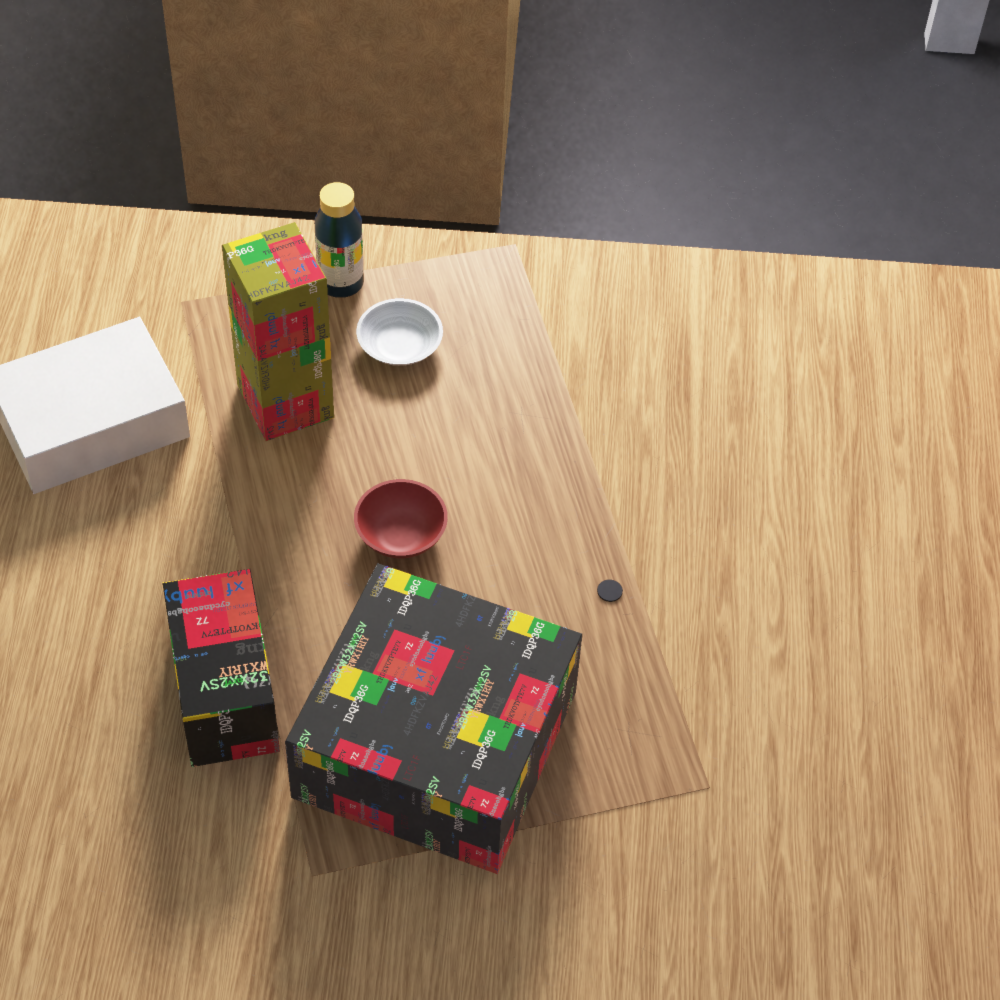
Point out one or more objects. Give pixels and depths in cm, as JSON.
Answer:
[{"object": "bowl", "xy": [400, 518], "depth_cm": 177.4}, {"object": "box", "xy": [434, 717], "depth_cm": 156.3}]

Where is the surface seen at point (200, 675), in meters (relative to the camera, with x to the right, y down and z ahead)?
(-0.227, 0.133, 1.594)

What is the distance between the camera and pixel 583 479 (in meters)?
1.81

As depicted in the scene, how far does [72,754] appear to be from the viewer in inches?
64.49

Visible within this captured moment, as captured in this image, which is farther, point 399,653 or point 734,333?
point 734,333

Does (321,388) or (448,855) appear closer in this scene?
(448,855)

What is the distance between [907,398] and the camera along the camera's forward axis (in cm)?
187.3

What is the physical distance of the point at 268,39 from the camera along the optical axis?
2814 millimetres

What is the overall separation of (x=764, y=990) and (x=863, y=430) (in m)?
0.54

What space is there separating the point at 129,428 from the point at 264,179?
131.6 centimetres

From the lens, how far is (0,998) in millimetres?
1519

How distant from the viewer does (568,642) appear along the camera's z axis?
1.60m

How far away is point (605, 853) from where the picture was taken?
63.05 inches

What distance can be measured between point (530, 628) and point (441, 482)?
0.23 metres

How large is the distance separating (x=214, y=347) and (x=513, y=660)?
1.542ft

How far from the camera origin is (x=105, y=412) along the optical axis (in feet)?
5.82

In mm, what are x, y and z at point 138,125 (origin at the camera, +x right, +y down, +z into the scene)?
(-546, -566, 3177)

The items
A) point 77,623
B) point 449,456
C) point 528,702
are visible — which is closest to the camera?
point 528,702
